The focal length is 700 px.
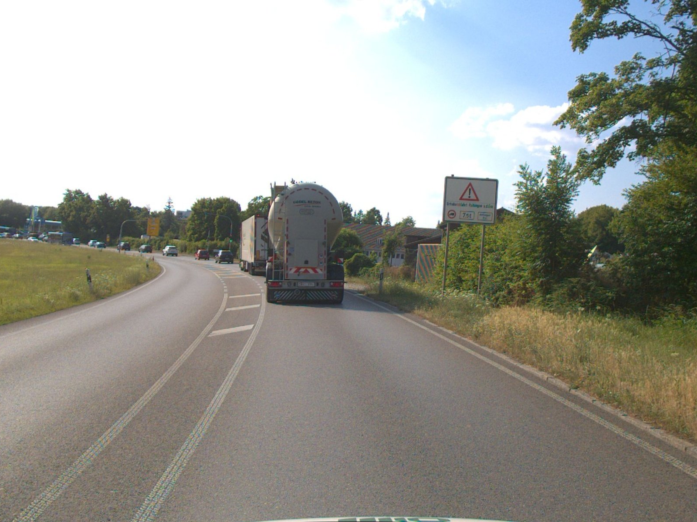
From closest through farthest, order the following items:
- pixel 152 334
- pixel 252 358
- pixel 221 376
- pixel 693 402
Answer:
1. pixel 693 402
2. pixel 221 376
3. pixel 252 358
4. pixel 152 334

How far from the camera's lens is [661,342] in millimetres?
11105

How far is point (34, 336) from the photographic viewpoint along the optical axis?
1346cm

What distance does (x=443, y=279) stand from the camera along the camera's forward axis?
29.1m

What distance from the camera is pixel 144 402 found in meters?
7.37

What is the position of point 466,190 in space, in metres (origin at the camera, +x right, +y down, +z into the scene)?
(3.36, -1.93, 19.98)

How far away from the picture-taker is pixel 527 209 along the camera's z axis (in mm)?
19780

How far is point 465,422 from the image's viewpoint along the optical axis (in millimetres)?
6643

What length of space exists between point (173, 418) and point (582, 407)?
13.7 ft

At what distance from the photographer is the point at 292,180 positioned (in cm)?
2297

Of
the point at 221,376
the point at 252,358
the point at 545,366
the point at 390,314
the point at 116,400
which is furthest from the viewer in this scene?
the point at 390,314

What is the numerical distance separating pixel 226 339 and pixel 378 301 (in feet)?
37.9

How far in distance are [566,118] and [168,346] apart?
20251 millimetres

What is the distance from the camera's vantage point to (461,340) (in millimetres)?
13187

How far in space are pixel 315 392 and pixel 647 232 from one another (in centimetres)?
1236

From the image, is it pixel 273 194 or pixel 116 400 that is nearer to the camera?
pixel 116 400

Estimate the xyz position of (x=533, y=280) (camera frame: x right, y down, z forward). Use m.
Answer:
(5.47, 0.56, 20.75)

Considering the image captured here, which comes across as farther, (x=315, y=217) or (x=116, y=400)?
(x=315, y=217)

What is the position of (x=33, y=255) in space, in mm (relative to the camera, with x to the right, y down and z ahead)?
(-34577, -564, 77562)

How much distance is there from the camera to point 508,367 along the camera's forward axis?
32.9 feet

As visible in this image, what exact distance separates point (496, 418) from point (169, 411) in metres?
3.21

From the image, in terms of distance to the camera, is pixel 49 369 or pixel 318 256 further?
pixel 318 256

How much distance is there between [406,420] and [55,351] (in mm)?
6920
